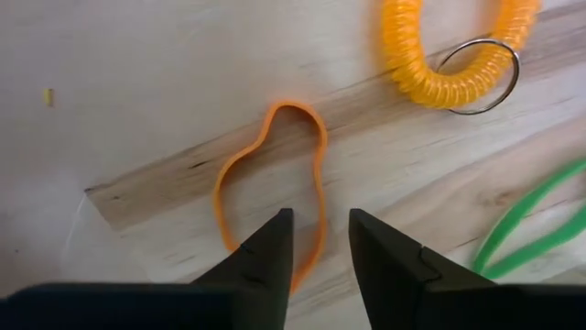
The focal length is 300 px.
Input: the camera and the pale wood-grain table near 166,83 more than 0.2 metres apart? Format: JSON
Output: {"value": false}
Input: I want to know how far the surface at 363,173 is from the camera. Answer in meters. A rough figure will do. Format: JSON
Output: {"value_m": 0.11}
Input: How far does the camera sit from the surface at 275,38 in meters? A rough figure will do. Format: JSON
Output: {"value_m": 0.08}
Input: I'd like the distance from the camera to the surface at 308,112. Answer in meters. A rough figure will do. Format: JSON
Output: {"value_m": 0.09}
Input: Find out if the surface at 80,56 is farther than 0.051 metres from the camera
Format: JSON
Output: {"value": true}
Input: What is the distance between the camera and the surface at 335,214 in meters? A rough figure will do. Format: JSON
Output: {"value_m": 0.11}
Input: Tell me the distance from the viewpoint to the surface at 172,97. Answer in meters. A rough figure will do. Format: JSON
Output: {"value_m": 0.09}
